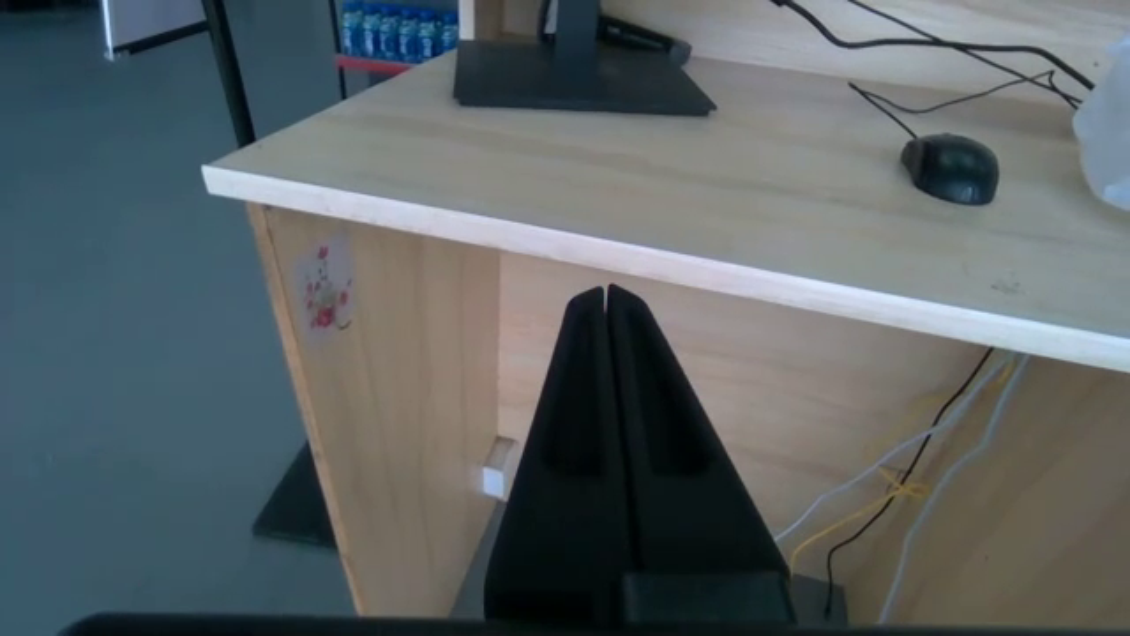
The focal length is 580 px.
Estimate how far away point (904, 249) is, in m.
0.330
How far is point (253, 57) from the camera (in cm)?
271.8
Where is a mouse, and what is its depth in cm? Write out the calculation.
Pixel: (947, 159)
Edge pixels: (903, 156), (997, 179)
Span in pixels = sqrt((997 - 903)^2 + (179 - 156)^2) = 97 px
Actual span ≈ 6.6 cm
Depth = focal length * actual span / span in pixels = 580 * 6.6 / 97 = 39.5 cm
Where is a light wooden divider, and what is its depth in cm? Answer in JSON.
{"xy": [394, 377], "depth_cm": 60.2}
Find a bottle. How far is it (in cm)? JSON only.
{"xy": [410, 27], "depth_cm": 184.7}
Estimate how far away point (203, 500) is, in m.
1.272
